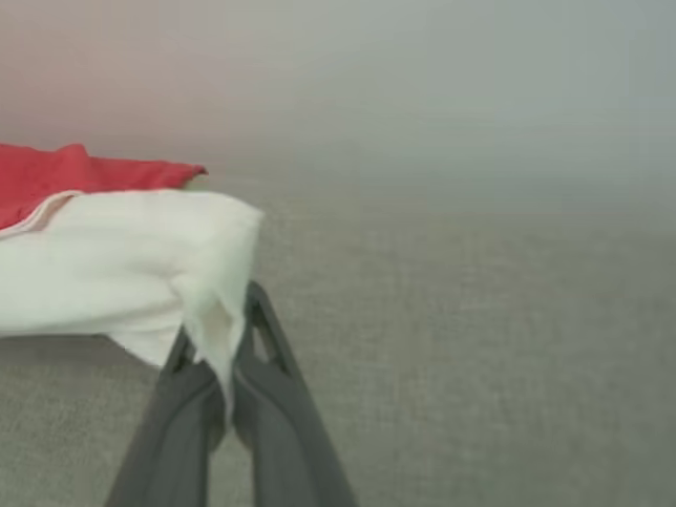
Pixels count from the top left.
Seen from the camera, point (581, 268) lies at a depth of 11 inches.
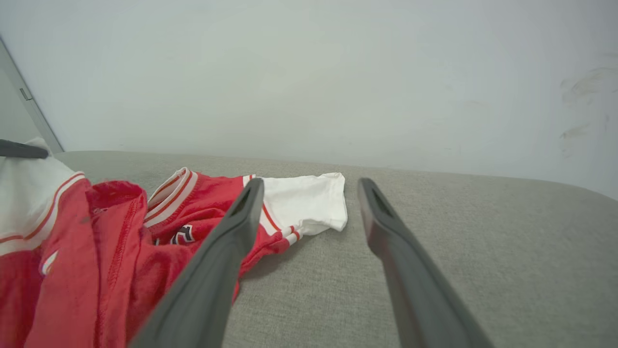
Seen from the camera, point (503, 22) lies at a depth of 15 inches.
